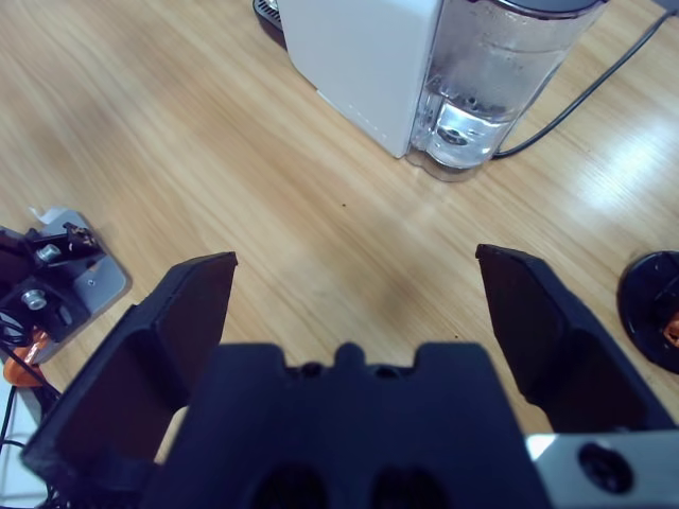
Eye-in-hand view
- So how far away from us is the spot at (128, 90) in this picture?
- Approximately 35.7 cm.
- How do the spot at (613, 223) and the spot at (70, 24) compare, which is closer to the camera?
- The spot at (613, 223) is the nearer one.
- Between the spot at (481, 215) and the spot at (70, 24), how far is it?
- Somewhere around 57.1 cm.
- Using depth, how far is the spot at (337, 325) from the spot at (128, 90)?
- They're about 36.1 cm apart.
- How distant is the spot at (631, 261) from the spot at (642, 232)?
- approx 3.4 cm
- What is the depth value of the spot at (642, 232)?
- Approximately 29.4 cm.
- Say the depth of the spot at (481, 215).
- It's about 30.4 cm away.
